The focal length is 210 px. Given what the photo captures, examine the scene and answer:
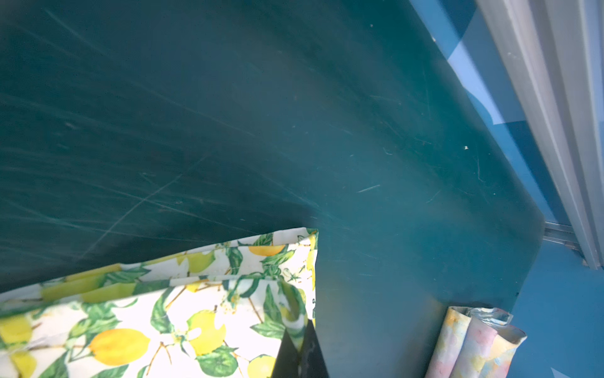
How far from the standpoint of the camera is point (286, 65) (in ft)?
0.407

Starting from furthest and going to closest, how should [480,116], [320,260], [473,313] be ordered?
[473,313] → [480,116] → [320,260]

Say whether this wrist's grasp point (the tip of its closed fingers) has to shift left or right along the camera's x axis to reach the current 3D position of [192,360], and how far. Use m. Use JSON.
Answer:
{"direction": "left", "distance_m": 0.058}

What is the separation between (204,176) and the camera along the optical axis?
0.376ft

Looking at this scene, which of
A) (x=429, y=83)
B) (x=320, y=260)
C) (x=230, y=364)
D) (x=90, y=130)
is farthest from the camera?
(x=429, y=83)

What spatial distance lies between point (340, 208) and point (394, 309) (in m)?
0.141

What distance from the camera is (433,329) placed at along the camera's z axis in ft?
0.928

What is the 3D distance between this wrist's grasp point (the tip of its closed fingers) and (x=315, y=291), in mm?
77

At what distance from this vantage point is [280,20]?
0.386ft

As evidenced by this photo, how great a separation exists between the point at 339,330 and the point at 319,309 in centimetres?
3.7

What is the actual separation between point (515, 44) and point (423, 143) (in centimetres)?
9.6

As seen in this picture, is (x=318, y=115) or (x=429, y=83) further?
(x=429, y=83)

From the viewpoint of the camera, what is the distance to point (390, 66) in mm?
162

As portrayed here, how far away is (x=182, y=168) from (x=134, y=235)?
0.039 meters

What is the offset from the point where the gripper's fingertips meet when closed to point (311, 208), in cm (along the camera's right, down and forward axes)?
(0.9, -4.2, 5.6)

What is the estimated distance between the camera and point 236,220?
0.128 m

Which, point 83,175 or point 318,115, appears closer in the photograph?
point 83,175

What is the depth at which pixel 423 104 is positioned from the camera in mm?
188

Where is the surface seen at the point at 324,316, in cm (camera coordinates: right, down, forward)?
(2.1, 9.5, 17.9)

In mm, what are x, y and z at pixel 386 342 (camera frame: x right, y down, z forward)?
(96, 151, 233)

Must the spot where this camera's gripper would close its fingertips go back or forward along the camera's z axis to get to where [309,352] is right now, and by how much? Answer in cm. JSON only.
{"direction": "back", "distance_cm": 2.3}

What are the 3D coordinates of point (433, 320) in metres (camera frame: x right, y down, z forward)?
(0.178, 0.153, 0.279)

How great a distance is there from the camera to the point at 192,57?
102mm

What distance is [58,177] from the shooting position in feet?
0.290

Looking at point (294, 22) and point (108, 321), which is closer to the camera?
point (108, 321)

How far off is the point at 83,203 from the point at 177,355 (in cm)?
8.4

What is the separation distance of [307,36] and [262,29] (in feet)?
0.093
